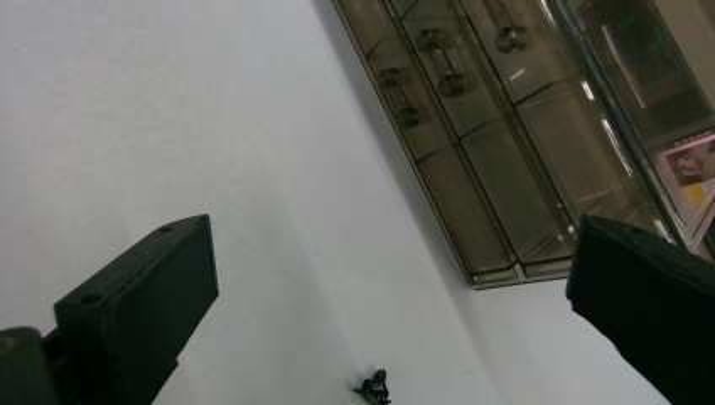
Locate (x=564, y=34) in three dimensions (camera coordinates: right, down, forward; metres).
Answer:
(0.079, -0.064, 0.139)

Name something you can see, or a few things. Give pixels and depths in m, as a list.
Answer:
- box (513,127): 0.166 m

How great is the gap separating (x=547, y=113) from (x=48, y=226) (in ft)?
0.64

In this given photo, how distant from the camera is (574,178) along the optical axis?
0.15 m

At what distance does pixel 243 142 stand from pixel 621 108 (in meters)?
0.15

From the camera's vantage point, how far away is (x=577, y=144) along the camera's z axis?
0.15 meters

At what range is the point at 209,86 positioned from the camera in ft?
0.56

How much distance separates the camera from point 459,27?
0.559 feet

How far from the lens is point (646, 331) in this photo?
0.07 metres

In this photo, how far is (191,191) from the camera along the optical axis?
6.06 inches

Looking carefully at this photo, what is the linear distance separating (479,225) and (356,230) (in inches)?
2.65

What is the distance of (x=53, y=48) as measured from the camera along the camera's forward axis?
0.472 ft

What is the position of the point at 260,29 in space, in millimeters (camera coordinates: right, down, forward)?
(-52, -93, 196)

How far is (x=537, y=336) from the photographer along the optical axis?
9.13 inches

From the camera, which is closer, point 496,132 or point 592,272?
point 592,272

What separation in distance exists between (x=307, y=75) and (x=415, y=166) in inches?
3.17

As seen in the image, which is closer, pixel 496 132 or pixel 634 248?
pixel 634 248

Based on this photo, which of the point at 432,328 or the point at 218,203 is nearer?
the point at 218,203
